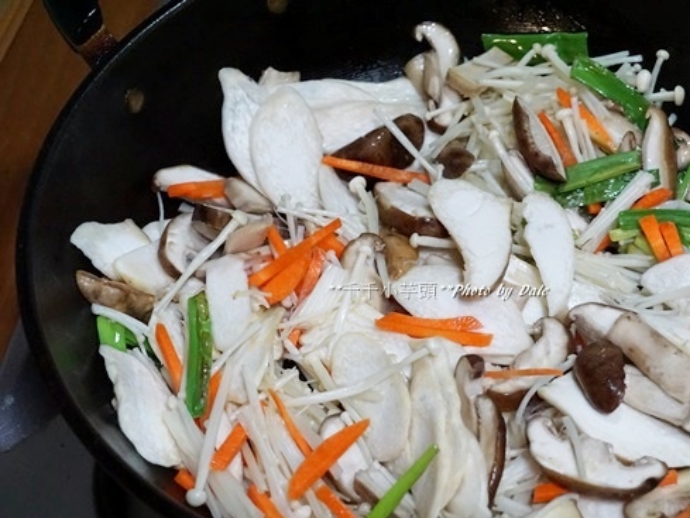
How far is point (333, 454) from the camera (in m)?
0.564
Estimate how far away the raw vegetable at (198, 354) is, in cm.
60.3
